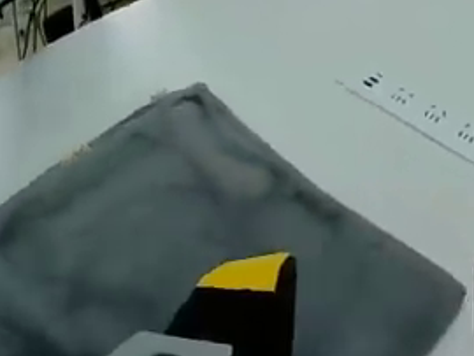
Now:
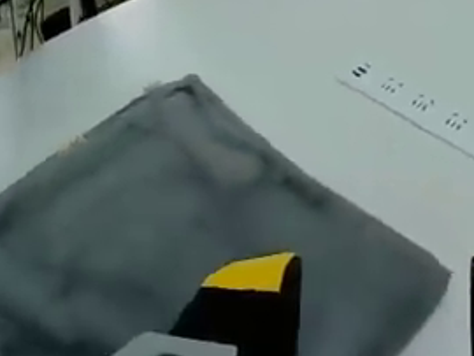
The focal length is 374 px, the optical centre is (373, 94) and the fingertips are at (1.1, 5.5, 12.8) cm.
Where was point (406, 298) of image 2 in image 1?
[419, 316]
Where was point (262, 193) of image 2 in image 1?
[272, 207]
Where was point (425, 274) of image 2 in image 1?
[439, 291]
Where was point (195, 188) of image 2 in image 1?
[203, 201]
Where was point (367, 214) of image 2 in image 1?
[381, 231]
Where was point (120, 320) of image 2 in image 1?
[125, 331]
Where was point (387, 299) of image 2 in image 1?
[399, 317]
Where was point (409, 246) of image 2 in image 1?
[422, 261]
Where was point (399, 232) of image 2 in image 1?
[411, 247]
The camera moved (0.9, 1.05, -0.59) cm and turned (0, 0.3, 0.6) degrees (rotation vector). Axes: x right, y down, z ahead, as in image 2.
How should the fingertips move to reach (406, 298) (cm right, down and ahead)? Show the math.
Match in image 1: (419, 316)
Lens distortion: too large to triangulate
Estimated depth ≈ 22.4 cm
Right of the camera ≈ 2.2 cm
Down from the camera ≈ 13.8 cm
Offset = (right, down, depth) - fingertips = (2.2, 13.8, 22.4) - (1.1, 5.5, 12.8) = (1.1, 8.3, 9.6) cm
Would closing now pinch that exact spot? no
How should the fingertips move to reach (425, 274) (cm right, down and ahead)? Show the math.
Match in image 1: (439, 291)
Lens distortion: too large to triangulate
Estimated depth ≈ 23.7 cm
Right of the camera ≈ 3.6 cm
Down from the camera ≈ 12.6 cm
Offset = (right, down, depth) - fingertips = (3.6, 12.6, 23.7) - (1.1, 5.5, 12.8) = (2.5, 7.1, 10.9) cm
Would closing now pinch that exact spot? no
